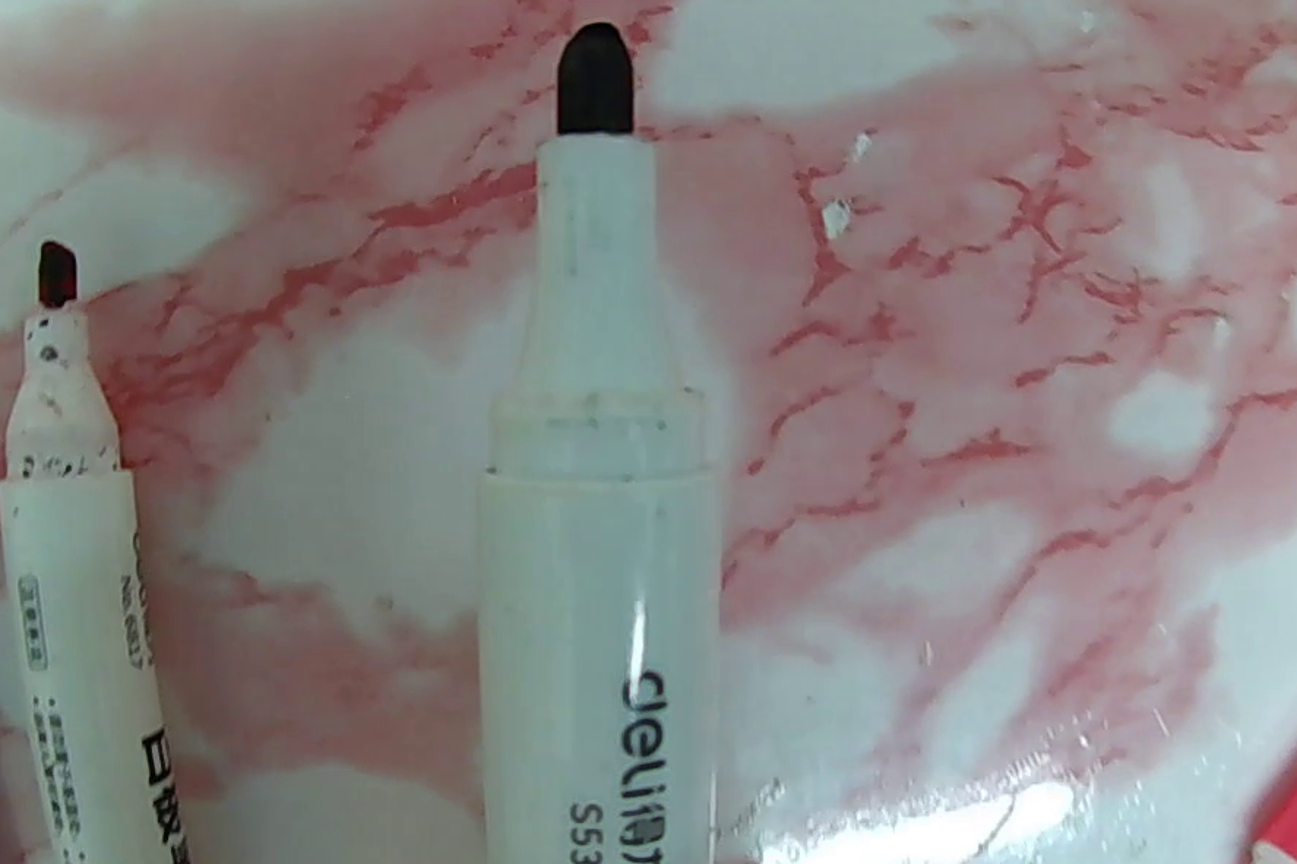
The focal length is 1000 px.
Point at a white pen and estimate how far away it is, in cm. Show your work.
Position in the image: (597, 513)
Edges: (480, 611), (717, 611)
Apparent size = 717 − 480 = 237 px
True size ≈ 1.4 cm
Distance = focal length × true size / apparent size = 1000 × 1.4 / 237 = 5.9 cm
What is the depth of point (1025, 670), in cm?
11.0
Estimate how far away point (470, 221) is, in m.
0.105
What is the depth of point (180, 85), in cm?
10.2
